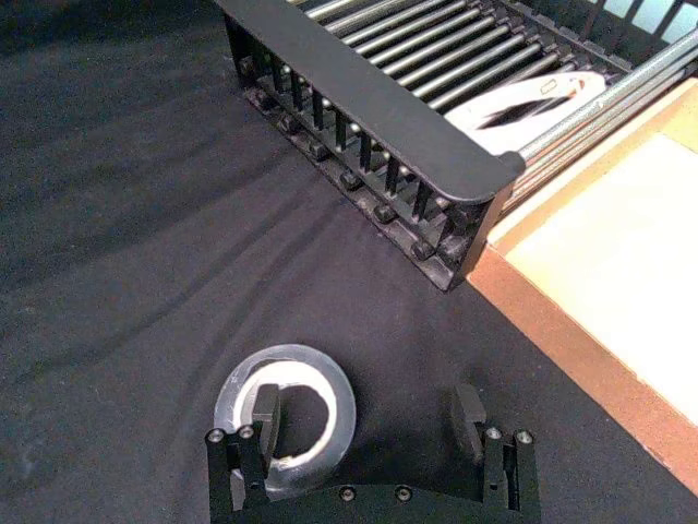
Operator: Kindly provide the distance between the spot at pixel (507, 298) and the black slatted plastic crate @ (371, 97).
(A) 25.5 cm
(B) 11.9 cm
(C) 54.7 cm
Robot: B
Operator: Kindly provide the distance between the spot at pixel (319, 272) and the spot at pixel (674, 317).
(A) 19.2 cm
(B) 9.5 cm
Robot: A
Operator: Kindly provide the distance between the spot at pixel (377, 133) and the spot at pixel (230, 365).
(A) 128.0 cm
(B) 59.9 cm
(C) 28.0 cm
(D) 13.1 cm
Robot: D
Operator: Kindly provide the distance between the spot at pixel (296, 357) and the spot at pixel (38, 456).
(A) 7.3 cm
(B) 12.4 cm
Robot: B
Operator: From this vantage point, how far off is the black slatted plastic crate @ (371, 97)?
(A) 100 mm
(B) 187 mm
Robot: B
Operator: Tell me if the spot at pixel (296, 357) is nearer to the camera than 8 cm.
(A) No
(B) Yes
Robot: A
